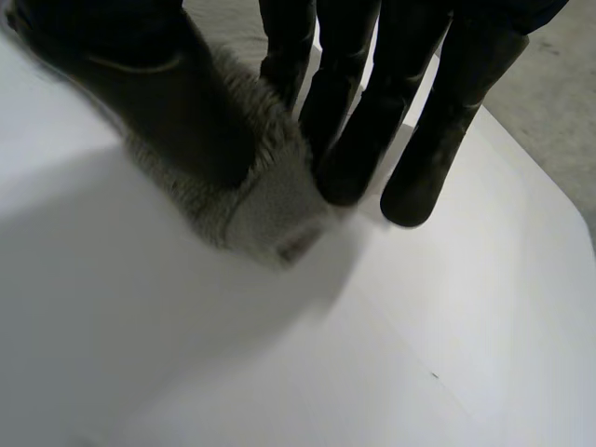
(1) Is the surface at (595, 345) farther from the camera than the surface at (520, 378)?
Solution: yes
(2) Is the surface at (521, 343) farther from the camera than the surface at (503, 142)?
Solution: no
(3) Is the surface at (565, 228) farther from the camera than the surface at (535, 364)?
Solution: yes
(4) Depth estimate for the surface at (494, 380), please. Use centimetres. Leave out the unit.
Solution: 20.1
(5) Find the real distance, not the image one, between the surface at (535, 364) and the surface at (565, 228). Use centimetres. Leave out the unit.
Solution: 29.4
